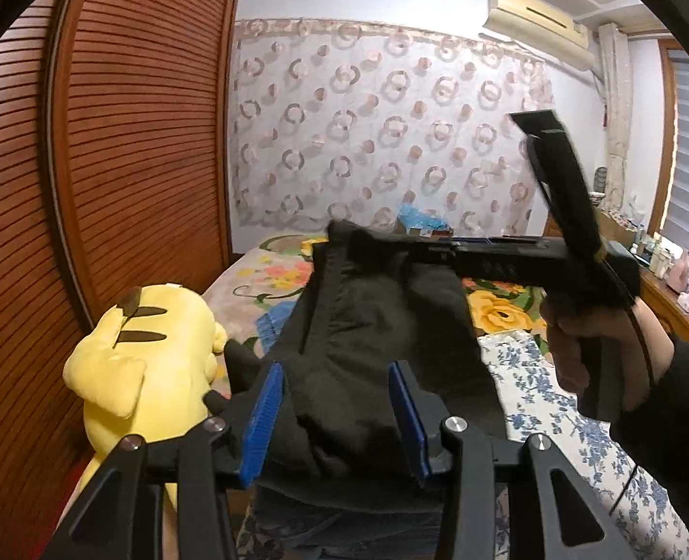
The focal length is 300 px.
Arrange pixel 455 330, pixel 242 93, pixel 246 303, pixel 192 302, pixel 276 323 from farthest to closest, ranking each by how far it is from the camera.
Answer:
pixel 242 93 → pixel 246 303 → pixel 192 302 → pixel 276 323 → pixel 455 330

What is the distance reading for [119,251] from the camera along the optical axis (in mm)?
519

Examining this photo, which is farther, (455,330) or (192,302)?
(192,302)

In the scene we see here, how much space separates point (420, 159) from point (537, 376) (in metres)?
1.757

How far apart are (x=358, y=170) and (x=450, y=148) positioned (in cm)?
64.4

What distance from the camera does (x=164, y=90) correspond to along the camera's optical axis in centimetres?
54.8

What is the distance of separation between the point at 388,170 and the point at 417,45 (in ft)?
3.030

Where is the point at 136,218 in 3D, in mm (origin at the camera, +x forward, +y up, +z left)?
(571, 154, 497)

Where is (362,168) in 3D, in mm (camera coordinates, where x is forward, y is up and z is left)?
(1853, 741, -122)

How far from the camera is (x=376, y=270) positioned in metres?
0.233

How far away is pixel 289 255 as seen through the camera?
1.172 meters

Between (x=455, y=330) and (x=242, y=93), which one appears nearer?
(x=455, y=330)

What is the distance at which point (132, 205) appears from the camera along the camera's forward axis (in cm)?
54.7

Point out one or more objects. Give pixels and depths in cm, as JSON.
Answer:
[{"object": "black pants", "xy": [368, 318], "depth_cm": 20.1}, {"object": "yellow plush toy", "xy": [147, 352], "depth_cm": 39.9}]

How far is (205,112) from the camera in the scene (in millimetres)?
785

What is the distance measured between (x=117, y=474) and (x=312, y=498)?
9.6cm

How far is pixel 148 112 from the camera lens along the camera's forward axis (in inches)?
20.49

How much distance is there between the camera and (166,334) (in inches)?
17.48
